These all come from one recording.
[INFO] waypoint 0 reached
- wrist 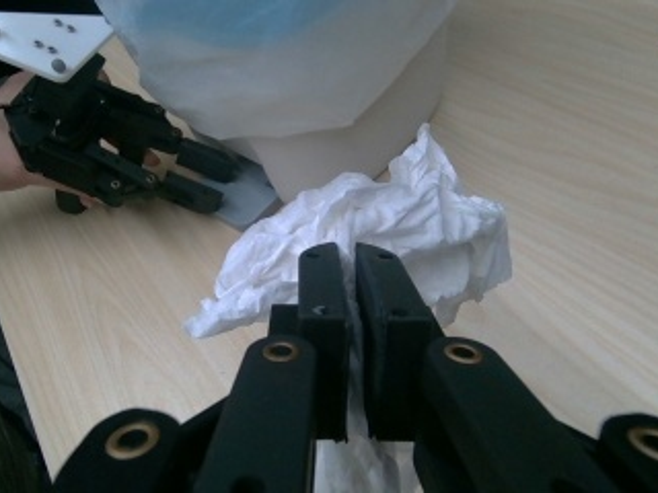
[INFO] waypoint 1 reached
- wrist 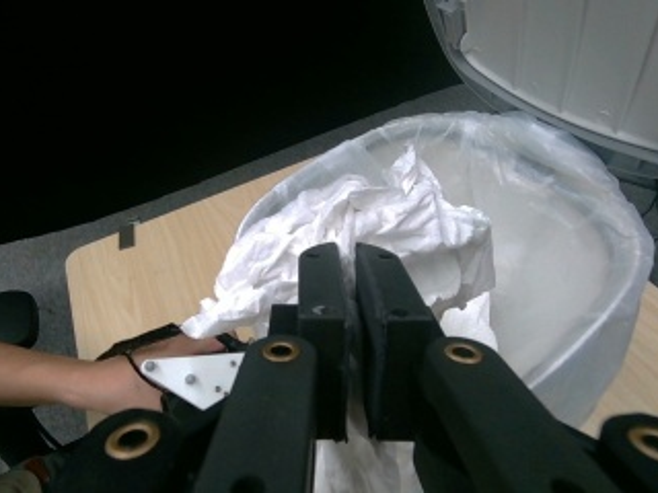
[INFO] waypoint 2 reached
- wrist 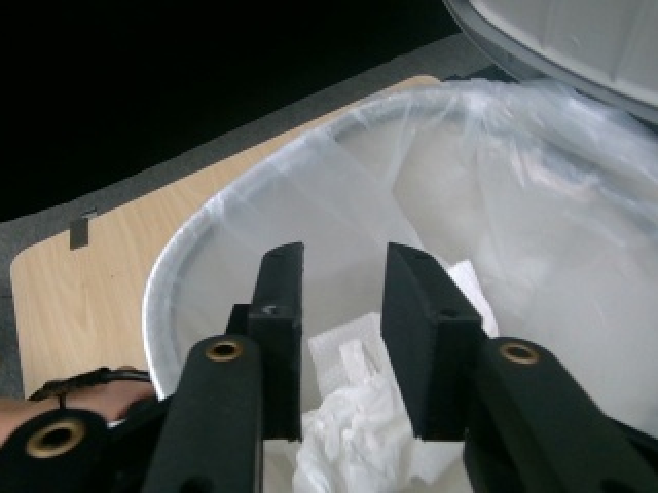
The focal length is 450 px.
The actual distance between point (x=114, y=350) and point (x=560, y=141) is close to 41.2 centimeters.
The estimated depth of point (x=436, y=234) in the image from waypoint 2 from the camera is 27.9 centimeters.
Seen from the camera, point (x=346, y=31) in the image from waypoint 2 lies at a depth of 129.3 centimeters.
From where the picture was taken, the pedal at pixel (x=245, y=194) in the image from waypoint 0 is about 32.4 centimeters away.
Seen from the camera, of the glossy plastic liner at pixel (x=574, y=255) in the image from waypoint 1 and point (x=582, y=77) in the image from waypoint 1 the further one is the glossy plastic liner at pixel (x=574, y=255) in the image from waypoint 1.
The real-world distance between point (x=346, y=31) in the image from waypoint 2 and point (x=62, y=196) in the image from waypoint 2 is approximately 94.3 centimeters.
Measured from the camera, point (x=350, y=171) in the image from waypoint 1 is 30.5 centimeters away.
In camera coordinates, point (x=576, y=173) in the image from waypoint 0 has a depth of 29.2 centimeters.
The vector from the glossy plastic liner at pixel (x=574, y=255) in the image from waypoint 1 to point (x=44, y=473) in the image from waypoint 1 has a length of 58.0 centimeters.
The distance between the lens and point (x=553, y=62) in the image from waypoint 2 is 19.9 centimeters.
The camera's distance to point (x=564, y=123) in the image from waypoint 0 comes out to 31.8 centimeters.
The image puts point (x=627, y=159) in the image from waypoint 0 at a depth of 29.2 centimeters.
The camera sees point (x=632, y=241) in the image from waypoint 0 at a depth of 26.0 centimeters.
